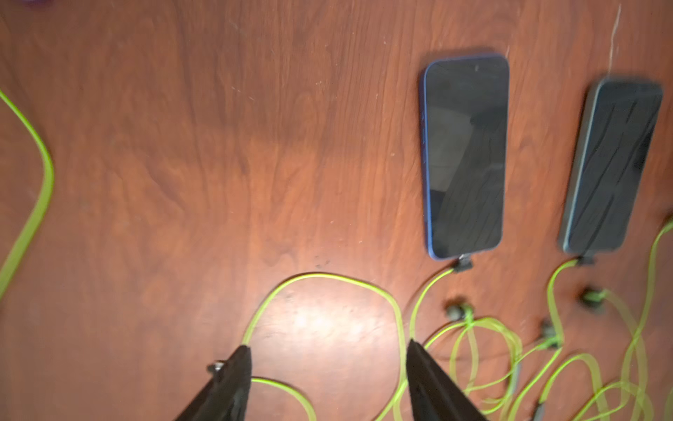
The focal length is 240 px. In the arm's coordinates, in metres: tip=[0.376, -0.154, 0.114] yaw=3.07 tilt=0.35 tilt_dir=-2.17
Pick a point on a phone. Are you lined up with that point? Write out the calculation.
Phone: at (466, 84)
Going straight down, the gripper lands at: (309, 260)
Offset right in the image ≈ 0.125 m
Offset up in the image ≈ 0.130 m
Image right, in the arm's axes = (cos(yaw), sin(yaw)) = (cos(3.07), sin(3.07)) = (-0.997, 0.072)
Image up, in the arm's axes = (-sin(yaw), cos(yaw)) = (-0.072, -0.997)
Move = offset right × image right + offset up × image up = 0.125 × (-0.997, 0.072) + 0.130 × (-0.072, -0.997) = (-0.134, -0.121) m
Goal = tip + move = (0.376, -0.154) + (-0.134, -0.121) = (0.242, -0.275) m
Distance to move = √((-0.134)² + (-0.121)²) = 0.181 m
Lined up (within 0.02 m)? 0.181 ≥ 0.02, so no
